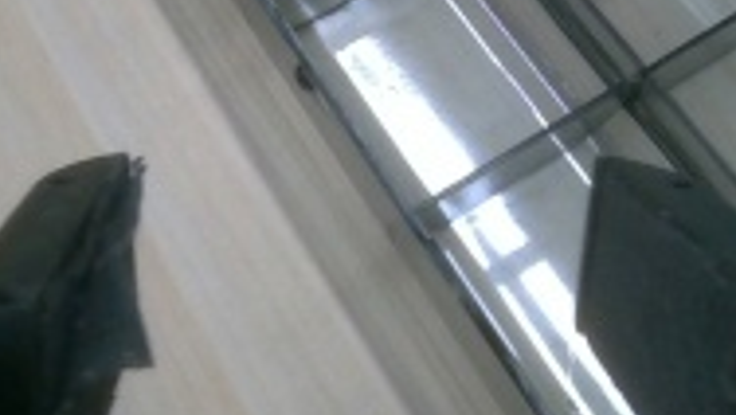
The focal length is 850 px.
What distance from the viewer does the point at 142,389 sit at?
7.16 inches

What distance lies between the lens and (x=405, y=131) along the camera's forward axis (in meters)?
0.198

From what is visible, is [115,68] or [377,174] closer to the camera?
[377,174]

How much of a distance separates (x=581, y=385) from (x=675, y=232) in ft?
0.334

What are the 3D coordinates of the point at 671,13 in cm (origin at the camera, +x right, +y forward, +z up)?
(7.1, 20.6, 4.6)

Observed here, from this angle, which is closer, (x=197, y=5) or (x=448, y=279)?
(x=448, y=279)

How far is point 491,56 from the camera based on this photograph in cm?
20.3

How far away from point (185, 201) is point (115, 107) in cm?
3.0

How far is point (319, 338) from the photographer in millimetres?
186

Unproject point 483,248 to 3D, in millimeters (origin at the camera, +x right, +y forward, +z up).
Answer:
(25, 190, -9)

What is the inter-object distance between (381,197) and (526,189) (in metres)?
0.048

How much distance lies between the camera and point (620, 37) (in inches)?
7.95

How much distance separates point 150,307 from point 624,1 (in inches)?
5.19

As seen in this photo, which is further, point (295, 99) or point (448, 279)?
point (295, 99)

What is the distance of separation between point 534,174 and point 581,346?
0.126 ft

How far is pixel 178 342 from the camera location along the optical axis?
18.5cm

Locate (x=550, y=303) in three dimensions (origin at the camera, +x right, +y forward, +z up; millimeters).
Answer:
(38, 187, -20)

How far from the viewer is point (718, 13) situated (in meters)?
0.206

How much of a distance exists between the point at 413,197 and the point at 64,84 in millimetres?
89

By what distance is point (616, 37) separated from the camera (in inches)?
7.94

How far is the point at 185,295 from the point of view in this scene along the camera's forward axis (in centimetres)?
18.8
